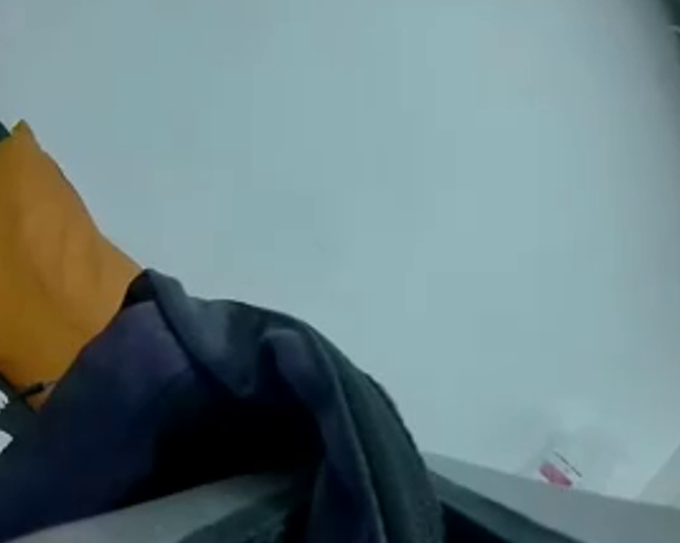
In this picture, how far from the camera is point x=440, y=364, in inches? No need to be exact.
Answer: 47 in
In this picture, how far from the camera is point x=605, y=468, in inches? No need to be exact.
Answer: 45 in
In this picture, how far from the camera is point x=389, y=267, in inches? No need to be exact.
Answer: 42 in
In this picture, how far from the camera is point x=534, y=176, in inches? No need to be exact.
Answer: 44 in
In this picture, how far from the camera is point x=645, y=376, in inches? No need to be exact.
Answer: 60 in
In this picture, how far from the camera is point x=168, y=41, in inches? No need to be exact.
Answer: 32 in
